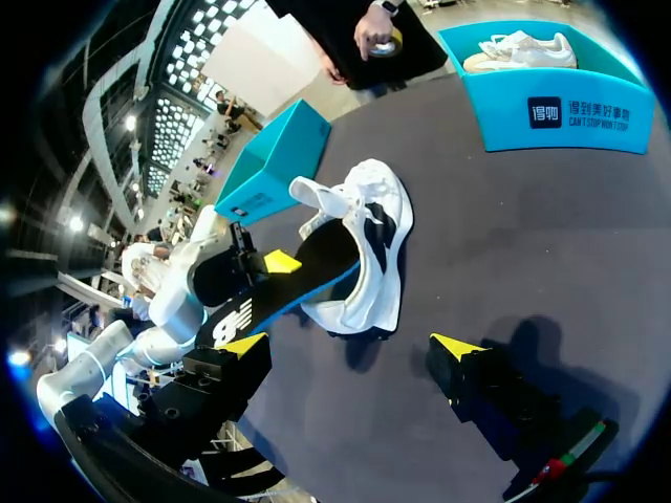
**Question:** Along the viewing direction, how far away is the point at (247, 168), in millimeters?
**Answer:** approximately 744 mm

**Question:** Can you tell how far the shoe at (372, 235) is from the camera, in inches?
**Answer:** approximately 10.7 in

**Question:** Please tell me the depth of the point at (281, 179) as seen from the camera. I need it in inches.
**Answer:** approximately 18.3 in

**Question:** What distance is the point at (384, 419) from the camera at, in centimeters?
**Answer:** approximately 23.7 cm

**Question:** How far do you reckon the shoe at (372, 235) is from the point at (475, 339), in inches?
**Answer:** approximately 7.1 in

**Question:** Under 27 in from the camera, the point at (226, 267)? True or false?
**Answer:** true

